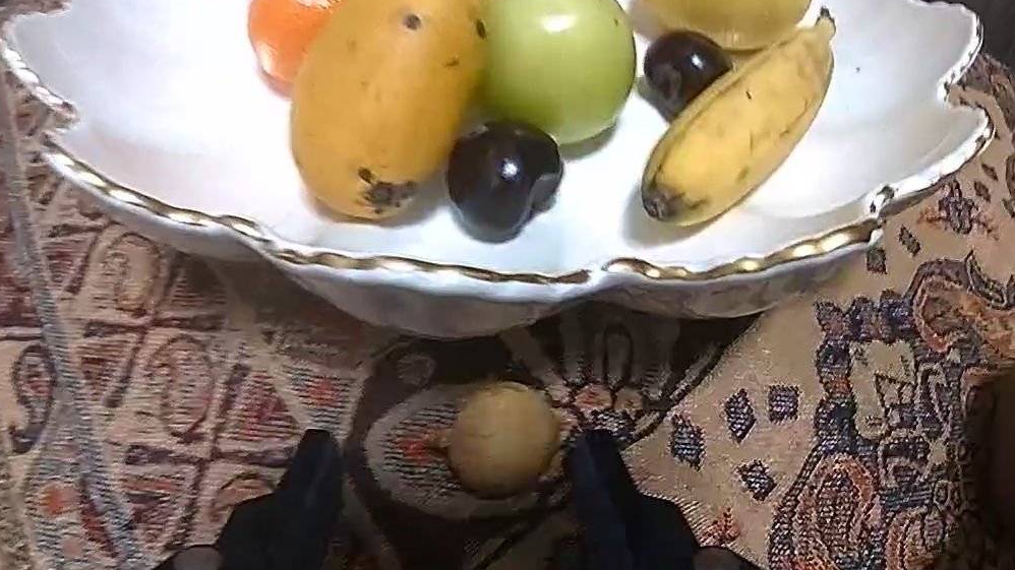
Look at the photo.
After a horizontal flip of the picture, would the mango sit further to the left or right than the green apple?
Answer:
Right.
If a pointer moved straight across the picture from right to left, would it pass the mango before the green apple?
Answer:
No.
Should a rope on the white scalloped bowl near (138,74) be pulled rightwards to centre it in the frame?
Answer:
Yes.
